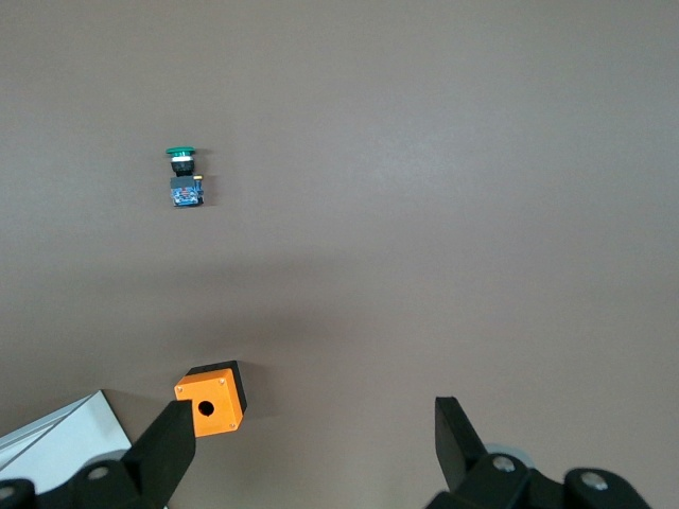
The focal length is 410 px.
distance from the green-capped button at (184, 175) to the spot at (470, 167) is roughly 39.8 cm
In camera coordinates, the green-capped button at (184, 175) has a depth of 56.0 cm.
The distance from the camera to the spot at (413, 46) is 55.4 cm.
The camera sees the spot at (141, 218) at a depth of 58.5 cm.
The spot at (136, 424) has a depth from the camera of 62.7 cm.
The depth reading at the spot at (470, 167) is 57.7 cm.
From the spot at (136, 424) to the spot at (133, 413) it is 2.0 cm.
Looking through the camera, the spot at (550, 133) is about 57.0 cm away.
